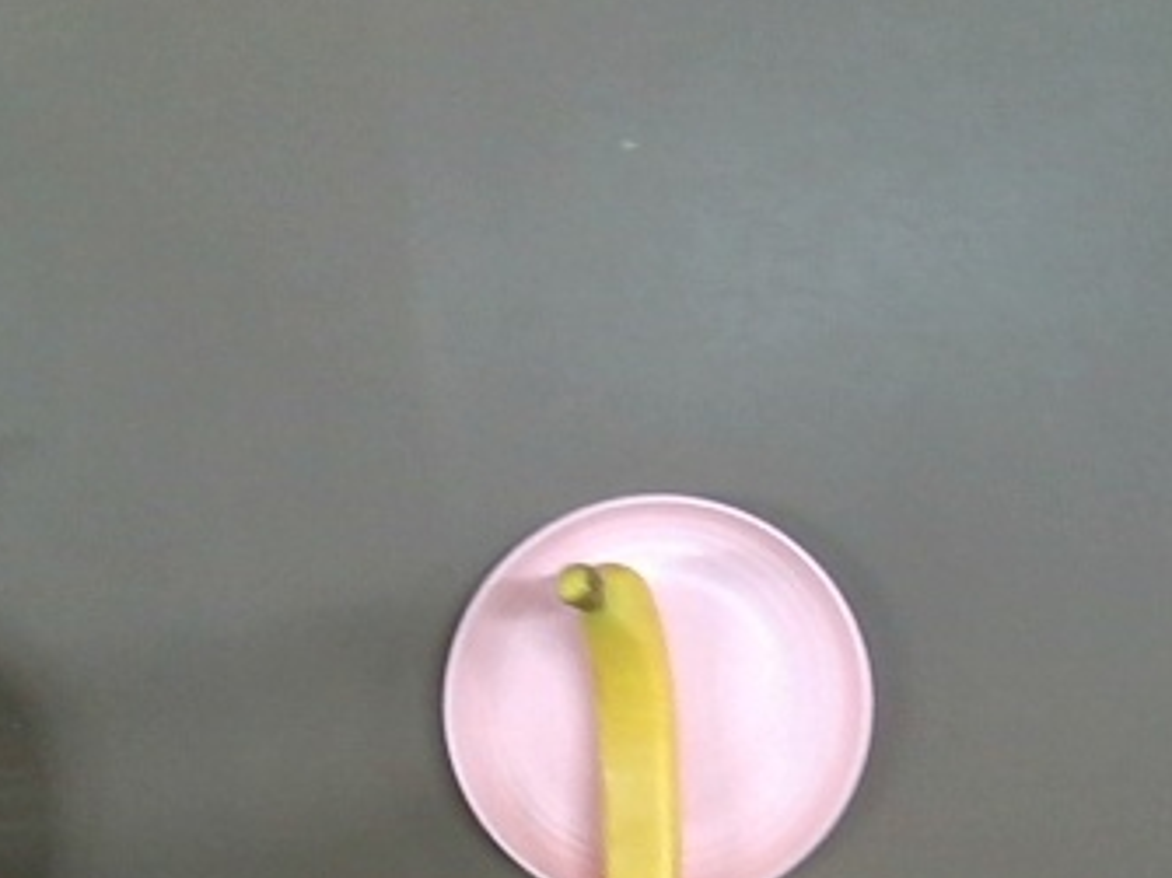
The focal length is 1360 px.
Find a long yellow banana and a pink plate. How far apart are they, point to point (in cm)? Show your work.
Long yellow banana: at (634, 704), depth ≈ 60.2 cm
Pink plate: at (767, 645), depth ≈ 64.2 cm
Difference across the image ≈ 6.7 cm
Depth difference = 64.2 - 60.2 = 4.0 cm
Straight-line distance = √(difference across the image² + depth difference²) = √(6.7² + 4.0²) = 7.8 cm
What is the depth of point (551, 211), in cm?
61.8
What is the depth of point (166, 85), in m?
0.60
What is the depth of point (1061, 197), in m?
0.62
